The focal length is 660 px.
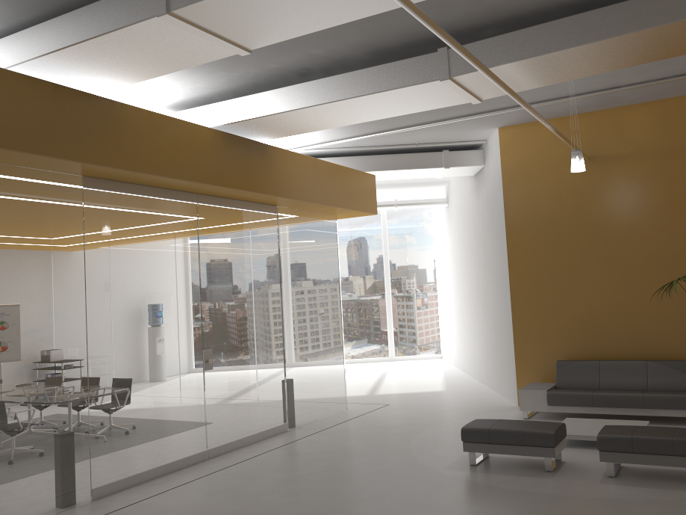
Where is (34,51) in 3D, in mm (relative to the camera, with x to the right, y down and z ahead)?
(-2686, -1789, 5781)

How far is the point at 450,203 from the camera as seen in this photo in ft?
51.9

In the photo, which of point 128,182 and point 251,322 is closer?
point 128,182

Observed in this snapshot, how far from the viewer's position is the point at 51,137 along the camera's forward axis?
19.7 ft

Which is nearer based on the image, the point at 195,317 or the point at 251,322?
the point at 195,317

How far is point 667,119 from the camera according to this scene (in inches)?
376

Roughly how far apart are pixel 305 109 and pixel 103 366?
3537 mm

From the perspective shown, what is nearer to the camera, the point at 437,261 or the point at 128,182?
the point at 128,182

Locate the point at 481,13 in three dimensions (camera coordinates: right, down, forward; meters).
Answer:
(1.32, -2.32, 6.26)

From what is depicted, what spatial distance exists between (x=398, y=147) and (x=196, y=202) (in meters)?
4.58

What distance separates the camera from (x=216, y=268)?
8555 mm

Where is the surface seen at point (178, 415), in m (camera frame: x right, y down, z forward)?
(-1.92, 1.85, 7.80)

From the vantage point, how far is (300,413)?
9.94 metres

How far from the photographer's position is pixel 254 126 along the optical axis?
26.8ft

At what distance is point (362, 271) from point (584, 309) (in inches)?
364

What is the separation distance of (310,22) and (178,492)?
15.6 feet

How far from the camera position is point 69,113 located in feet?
20.3

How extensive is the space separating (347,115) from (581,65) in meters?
2.67

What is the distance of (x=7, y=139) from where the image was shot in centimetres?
562

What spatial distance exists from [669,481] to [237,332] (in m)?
5.30

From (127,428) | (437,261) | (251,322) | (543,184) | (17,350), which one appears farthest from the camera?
(437,261)

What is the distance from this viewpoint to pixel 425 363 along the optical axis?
57.5 ft

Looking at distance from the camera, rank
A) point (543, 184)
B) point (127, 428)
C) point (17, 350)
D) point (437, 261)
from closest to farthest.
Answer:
point (17, 350)
point (127, 428)
point (543, 184)
point (437, 261)
